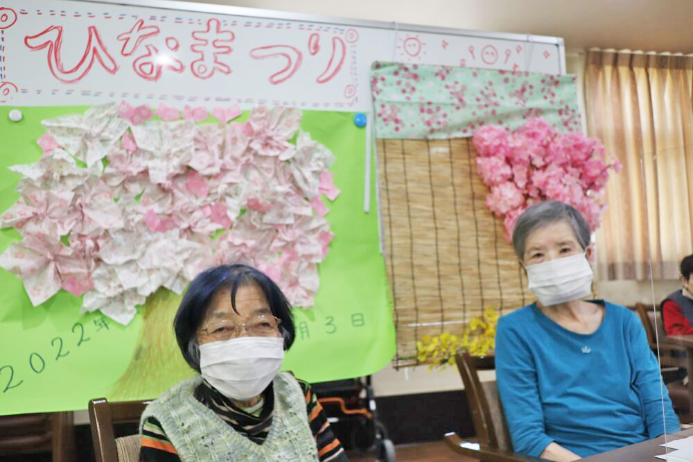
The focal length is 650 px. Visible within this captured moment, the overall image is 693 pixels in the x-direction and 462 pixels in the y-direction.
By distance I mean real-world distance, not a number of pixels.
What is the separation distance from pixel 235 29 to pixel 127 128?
0.62 meters

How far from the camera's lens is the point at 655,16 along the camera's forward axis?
15.0ft

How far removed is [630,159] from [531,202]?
2734 mm

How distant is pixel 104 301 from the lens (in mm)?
2393

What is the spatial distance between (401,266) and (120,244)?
1.17 meters

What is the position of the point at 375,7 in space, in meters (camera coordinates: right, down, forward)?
(0.19, -1.44, 4.17)

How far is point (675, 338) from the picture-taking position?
126 centimetres

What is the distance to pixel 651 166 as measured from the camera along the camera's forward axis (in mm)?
1275

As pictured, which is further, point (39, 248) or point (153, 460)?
point (39, 248)

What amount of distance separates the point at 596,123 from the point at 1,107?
173 inches

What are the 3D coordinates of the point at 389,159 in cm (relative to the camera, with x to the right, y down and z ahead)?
(19, -32, 287)

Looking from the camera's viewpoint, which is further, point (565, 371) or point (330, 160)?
point (330, 160)

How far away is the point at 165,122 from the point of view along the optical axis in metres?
2.54

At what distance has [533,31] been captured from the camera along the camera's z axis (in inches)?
190

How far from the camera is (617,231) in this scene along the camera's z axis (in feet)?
17.1

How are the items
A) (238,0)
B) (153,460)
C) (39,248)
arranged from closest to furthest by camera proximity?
(153,460)
(39,248)
(238,0)

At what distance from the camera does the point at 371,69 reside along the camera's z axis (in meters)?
2.85

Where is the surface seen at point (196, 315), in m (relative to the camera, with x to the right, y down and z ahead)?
(-0.37, 0.21, 1.61)

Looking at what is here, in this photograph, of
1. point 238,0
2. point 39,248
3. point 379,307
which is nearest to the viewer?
point 39,248

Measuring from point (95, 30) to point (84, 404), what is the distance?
1.42m

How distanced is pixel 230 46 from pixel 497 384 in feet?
5.58

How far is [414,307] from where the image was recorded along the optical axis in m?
2.83
